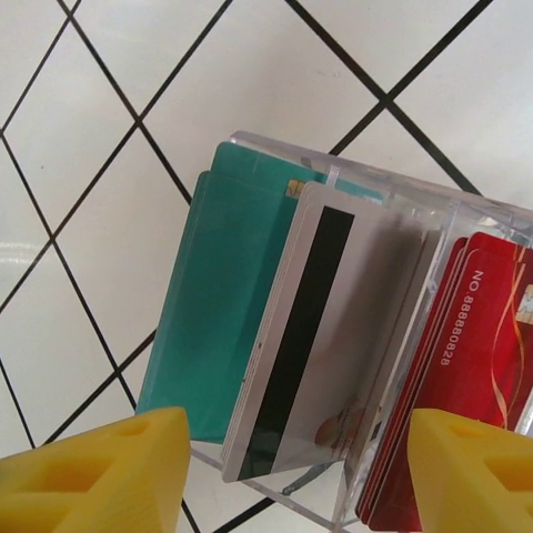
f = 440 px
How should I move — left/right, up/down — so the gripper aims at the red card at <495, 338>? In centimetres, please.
5cm right; 0cm up
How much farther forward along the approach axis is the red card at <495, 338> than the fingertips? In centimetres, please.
approximately 3cm
